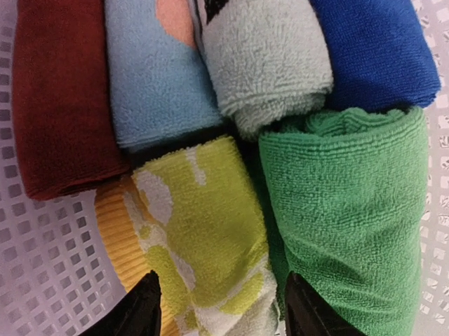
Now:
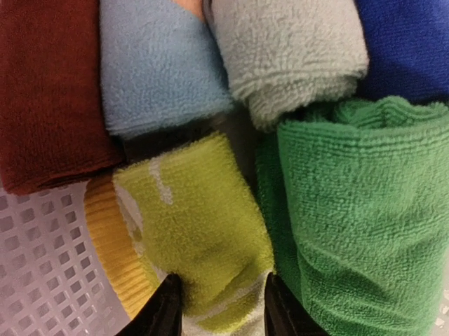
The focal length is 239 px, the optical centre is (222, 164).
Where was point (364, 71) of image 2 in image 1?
[329, 87]
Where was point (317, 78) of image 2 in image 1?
[287, 97]
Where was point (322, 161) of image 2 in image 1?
[292, 163]
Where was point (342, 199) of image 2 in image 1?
[311, 194]
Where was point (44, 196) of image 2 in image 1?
[58, 202]
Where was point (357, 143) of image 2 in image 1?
[317, 148]
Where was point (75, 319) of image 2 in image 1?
[85, 316]
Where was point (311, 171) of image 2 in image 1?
[284, 172]
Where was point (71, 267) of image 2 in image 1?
[82, 268]
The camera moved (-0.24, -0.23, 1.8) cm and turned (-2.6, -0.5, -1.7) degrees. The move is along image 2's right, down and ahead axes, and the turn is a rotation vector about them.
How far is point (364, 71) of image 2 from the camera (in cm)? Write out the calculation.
Same point in image 1: (329, 87)
Lens distortion: too large to triangulate
Estimated depth ≈ 6.3 cm
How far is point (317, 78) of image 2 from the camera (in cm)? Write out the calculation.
Same point in image 1: (287, 97)
Lens distortion: too large to triangulate
Estimated depth ≈ 6.1 cm
